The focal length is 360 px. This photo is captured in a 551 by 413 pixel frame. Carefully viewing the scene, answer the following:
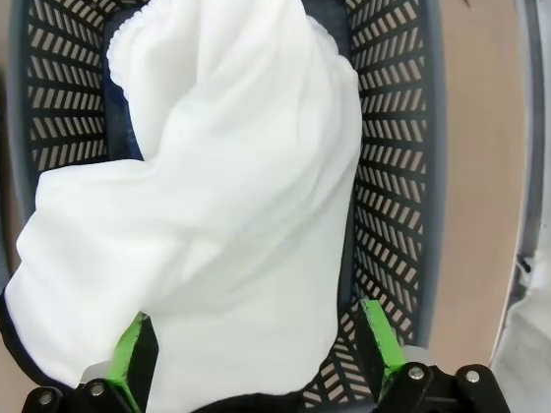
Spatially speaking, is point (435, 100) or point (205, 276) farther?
point (435, 100)

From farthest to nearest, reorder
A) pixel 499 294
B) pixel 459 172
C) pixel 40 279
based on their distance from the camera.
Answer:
pixel 499 294
pixel 459 172
pixel 40 279

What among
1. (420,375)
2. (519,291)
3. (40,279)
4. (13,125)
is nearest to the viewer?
(420,375)

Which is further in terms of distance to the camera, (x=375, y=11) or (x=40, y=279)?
(x=375, y=11)

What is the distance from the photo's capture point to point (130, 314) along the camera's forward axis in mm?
121

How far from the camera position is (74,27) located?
0.641 ft

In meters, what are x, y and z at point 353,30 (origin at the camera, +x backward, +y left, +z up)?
(-0.259, -0.063, 0.141)

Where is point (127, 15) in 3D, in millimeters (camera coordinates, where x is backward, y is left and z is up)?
(-244, 118, 156)

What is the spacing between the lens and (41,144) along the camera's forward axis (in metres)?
0.166

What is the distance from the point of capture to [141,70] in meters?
0.135

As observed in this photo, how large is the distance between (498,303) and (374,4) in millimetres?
345

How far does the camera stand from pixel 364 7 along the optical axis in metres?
0.230

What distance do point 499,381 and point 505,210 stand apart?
5.212 ft

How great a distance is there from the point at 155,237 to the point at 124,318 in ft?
0.107

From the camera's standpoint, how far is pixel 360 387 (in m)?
0.223

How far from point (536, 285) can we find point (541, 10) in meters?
1.231

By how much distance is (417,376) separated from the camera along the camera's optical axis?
0.284 feet

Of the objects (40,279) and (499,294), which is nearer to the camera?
(40,279)

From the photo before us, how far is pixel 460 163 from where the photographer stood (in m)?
0.308

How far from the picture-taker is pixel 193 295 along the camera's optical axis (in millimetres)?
134

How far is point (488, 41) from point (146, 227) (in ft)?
1.146

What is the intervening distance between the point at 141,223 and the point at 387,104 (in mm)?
173

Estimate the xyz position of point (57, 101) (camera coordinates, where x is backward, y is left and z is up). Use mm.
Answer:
(-184, 132, 66)
